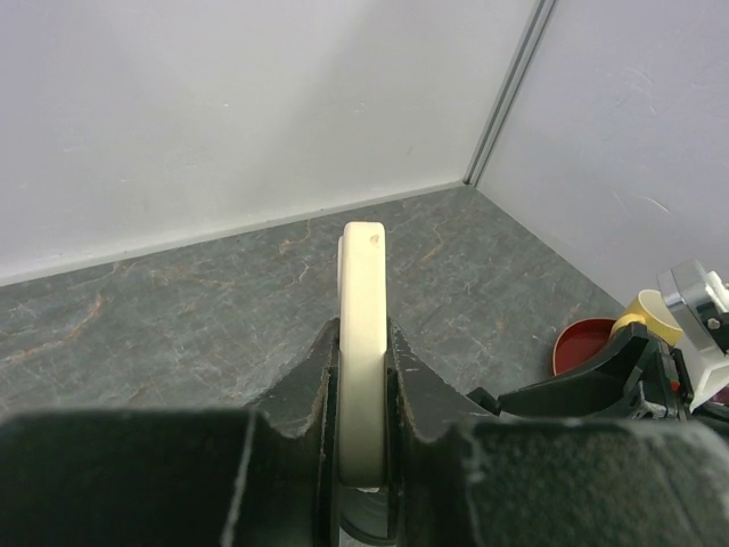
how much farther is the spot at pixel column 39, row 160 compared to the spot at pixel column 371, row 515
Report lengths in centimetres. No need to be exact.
8 cm

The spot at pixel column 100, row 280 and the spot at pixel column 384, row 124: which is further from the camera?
The spot at pixel column 384, row 124

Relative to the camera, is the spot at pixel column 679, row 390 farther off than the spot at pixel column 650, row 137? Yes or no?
No

